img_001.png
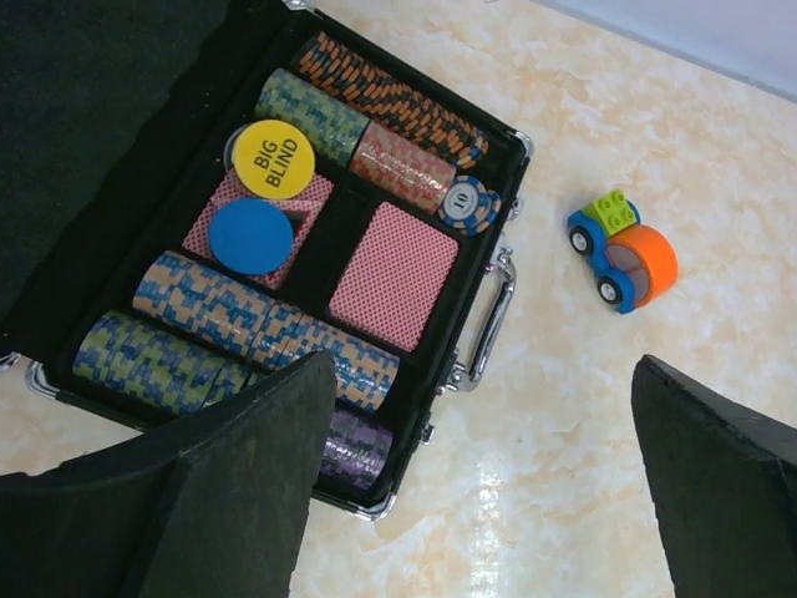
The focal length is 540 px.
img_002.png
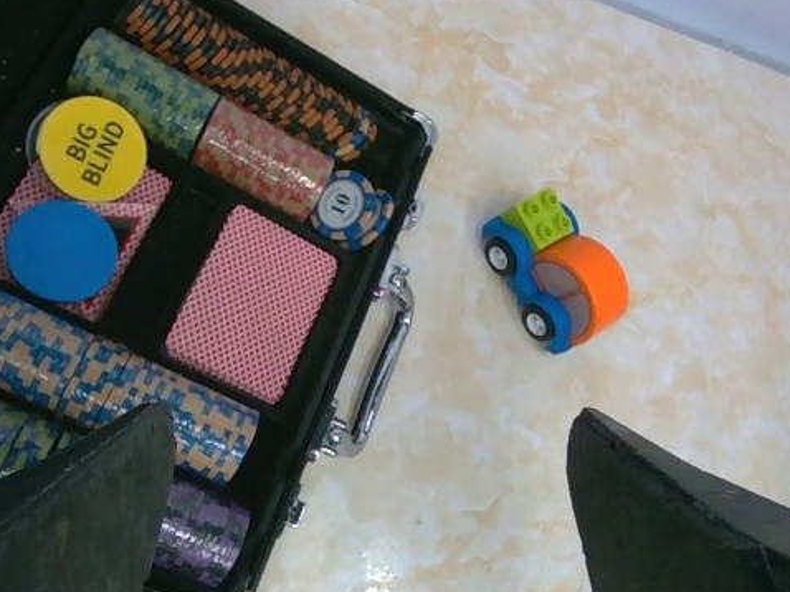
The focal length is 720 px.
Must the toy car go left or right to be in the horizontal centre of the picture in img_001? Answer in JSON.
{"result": "left"}
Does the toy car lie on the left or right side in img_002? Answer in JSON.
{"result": "right"}
